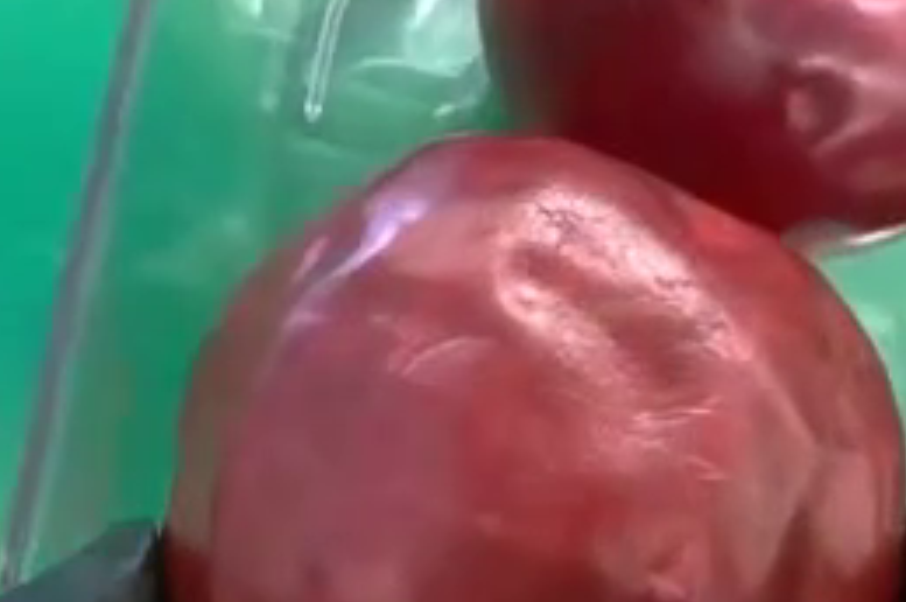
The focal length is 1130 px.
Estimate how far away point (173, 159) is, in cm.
18.9
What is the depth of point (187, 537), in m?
0.095
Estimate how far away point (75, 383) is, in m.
0.184
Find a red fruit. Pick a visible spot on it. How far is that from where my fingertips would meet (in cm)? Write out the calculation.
Where the fingertips would meet: pixel (551, 566), depth ≈ 10.9 cm
Red fruit: pixel (536, 512), depth ≈ 8.4 cm
Ahead = object depth - fingertip depth = 8.4 - 10.9 = -2.5 cm
Right of the fingertips ≈ -0.3 cm
Down from the fingertips ≈ -0.8 cm
Total distance = √(ahead² + right² + down²) = √((-2.5)² + (-0.3)² + (-0.8)²) = 2.6 cm
